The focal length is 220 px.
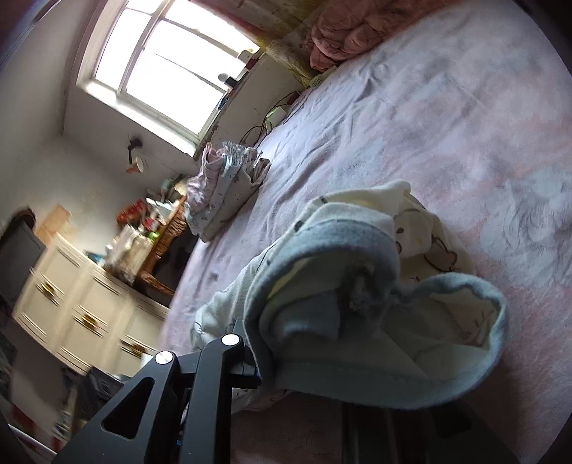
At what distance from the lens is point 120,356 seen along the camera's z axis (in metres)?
0.80

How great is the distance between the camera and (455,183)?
105mm

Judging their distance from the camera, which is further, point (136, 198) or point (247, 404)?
point (136, 198)

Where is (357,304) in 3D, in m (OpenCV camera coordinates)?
(0.022, 0.022, 0.064)

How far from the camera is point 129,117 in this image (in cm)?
123.8

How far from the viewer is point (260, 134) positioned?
4.132 feet

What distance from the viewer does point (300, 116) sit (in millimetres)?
692

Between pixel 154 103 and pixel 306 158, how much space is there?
5.619ft

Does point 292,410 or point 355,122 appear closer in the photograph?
point 292,410

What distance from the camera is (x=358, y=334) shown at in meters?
0.06

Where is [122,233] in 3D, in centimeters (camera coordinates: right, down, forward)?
(-102.7, -0.6, 111.4)

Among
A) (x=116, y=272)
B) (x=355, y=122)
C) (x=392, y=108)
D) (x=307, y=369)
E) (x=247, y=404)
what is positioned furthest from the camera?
(x=116, y=272)

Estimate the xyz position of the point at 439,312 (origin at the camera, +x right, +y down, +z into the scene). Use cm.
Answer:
(6.0, 3.1, 6.7)

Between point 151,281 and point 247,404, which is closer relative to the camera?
point 247,404

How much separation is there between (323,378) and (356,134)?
0.28m

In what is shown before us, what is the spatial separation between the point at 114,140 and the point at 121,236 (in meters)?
0.99

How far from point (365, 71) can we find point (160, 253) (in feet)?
4.30

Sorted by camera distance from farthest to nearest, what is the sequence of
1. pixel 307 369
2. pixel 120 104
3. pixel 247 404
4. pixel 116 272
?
pixel 120 104
pixel 116 272
pixel 247 404
pixel 307 369

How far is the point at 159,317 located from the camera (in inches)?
42.85

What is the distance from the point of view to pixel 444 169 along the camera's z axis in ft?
0.39

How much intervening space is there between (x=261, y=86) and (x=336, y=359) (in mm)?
1373

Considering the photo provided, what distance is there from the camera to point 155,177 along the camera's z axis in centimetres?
162.1
